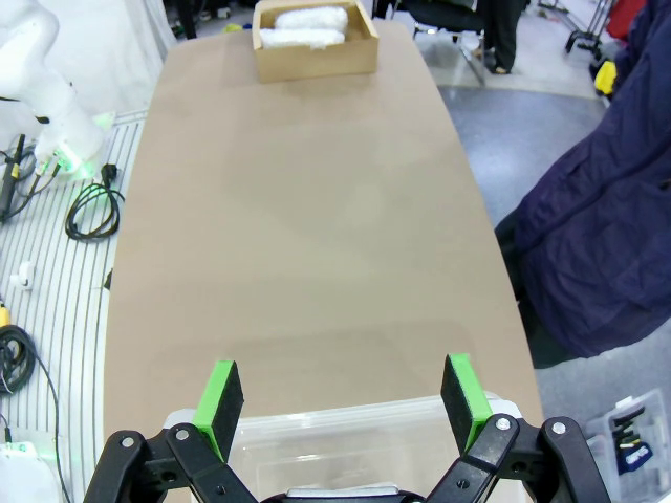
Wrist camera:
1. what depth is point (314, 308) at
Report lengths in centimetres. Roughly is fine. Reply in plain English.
The z-distance from the camera to point (314, 308) is 50 centimetres.
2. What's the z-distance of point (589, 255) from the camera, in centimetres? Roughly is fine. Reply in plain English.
The z-distance from the camera to point (589, 255) is 48 centimetres.
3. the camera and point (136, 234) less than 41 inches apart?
yes
